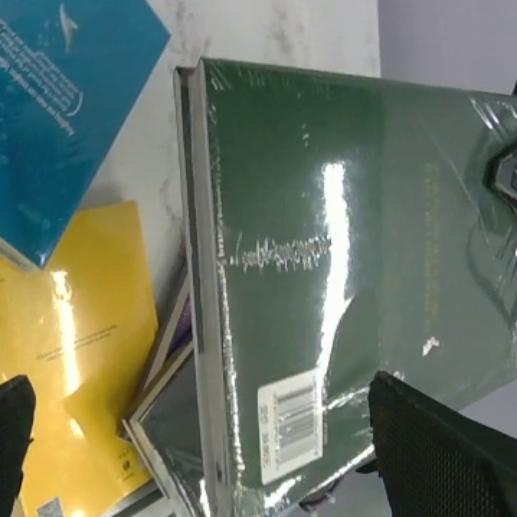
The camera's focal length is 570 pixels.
Sweeping a sheet leftward across the whole view, which ends up covered last: the yellow book near (71, 326) or the dark green book near (356, 251)? Answer: The yellow book
In this photo, which edge of the yellow book near (71, 326) faces toward the dark green book near (356, 251): right or left? Answer: Right
Making a collage where they overlap and the real depth order is kept, which of the yellow book near (71, 326) or the dark green book near (356, 251) goes in front? Answer: The dark green book
If they were exactly equal in size, which would fill less of the frame: the yellow book near (71, 326) or the dark green book near (356, 251)? Answer: The yellow book
